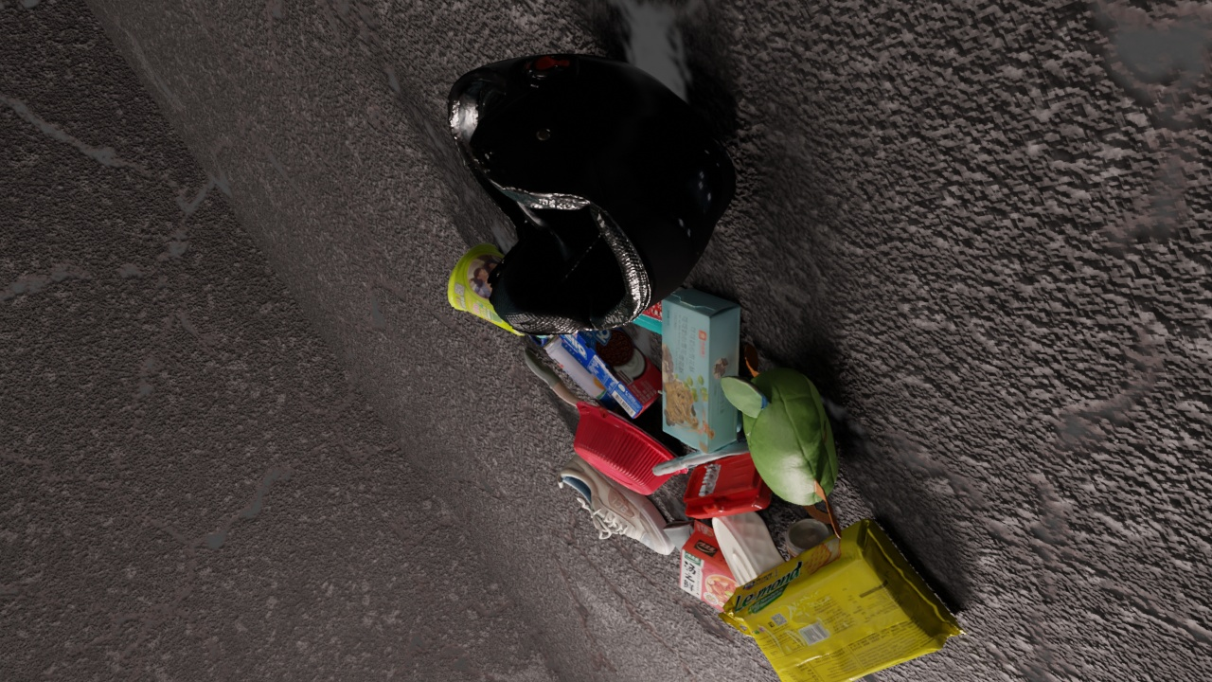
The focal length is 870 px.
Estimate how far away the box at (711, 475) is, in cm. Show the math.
Edge pixels: (653, 473), (748, 449)
Real size ≈ 12.5 cm
Size in pixels = √((748 - 653)² + (473 - 449)²) = 98 px
Distance = focal length × real size / size in pixels = 870 × 12.5 / 98 = 111.0 cm
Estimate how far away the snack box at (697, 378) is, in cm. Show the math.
Edge pixels: (700, 290), (701, 451)
Real size ≈ 17.9 cm
Size in pixels = √((701 - 700)² + (451 - 290)²) = 161 px
Distance = focal length × real size / size in pixels = 870 × 17.9 / 161 = 96.7 cm
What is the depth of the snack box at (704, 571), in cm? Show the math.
Edge pixels: (706, 524), (707, 604)
Real size ≈ 12.1 cm
Size in pixels = √((707 - 706)² + (604 - 524)²) = 80 px
Distance = focal length × real size / size in pixels = 870 × 12.1 / 80 = 131.6 cm
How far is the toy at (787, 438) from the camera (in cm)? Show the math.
Edge pixels: (749, 344), (826, 524)
Real size ≈ 20.3 cm
Size in pixels = √((826 - 749)² + (524 - 344)²) = 196 px
Distance = focal length × real size / size in pixels = 870 × 20.3 / 196 = 90.1 cm
